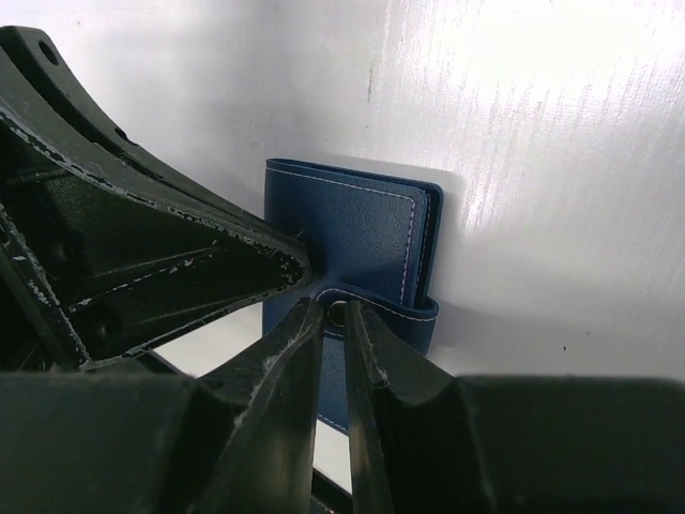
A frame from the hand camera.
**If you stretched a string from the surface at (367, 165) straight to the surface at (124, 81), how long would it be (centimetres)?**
Somewhere around 17.1 cm.

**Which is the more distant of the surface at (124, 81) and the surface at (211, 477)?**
The surface at (124, 81) sits farther back.

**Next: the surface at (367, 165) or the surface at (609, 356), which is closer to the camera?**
It's the surface at (609, 356).

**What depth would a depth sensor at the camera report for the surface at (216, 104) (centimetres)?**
Estimated at 20.2 cm.

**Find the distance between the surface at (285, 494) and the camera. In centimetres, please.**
That's 7.2 cm.

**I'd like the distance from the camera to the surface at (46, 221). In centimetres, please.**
Its depth is about 12.0 cm.

